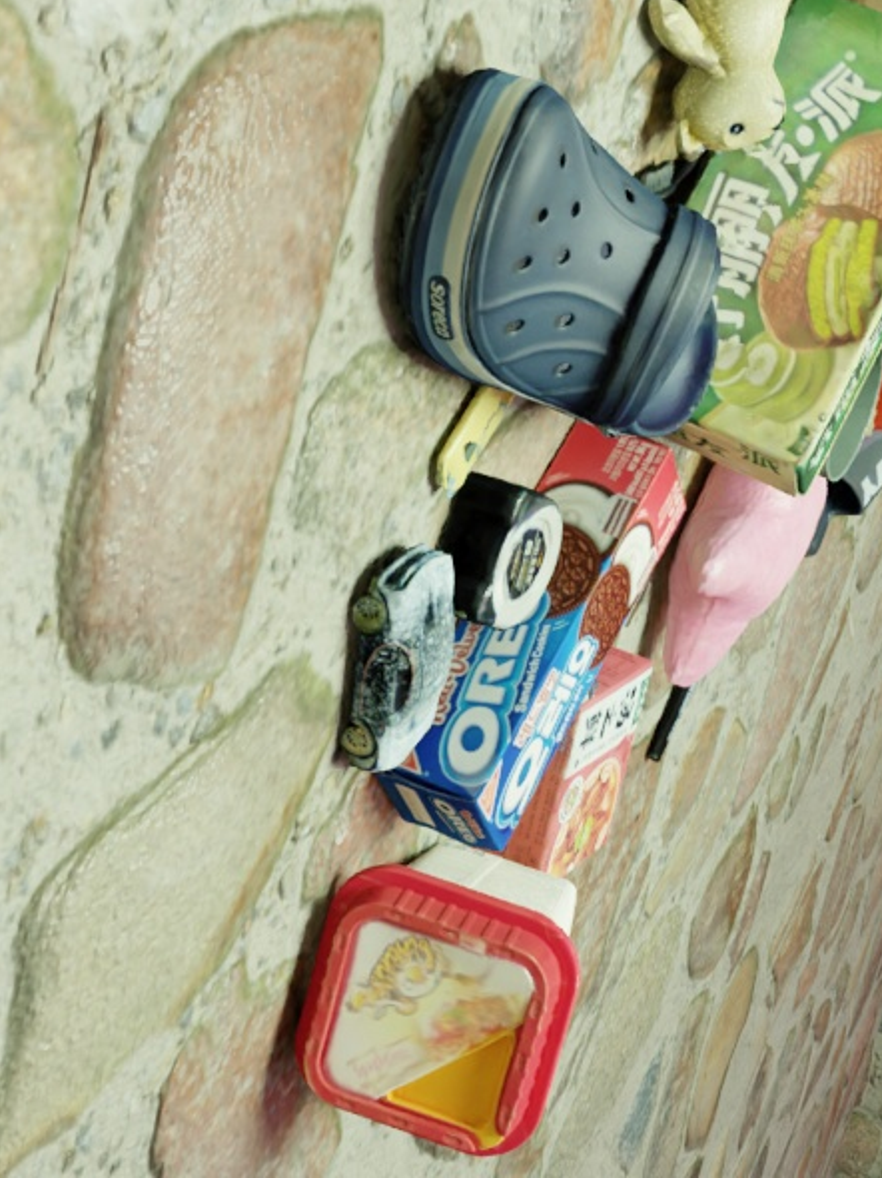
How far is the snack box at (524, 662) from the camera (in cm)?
86.7
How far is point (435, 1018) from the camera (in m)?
0.791
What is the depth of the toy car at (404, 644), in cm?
76.7
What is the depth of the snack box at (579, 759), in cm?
99.1
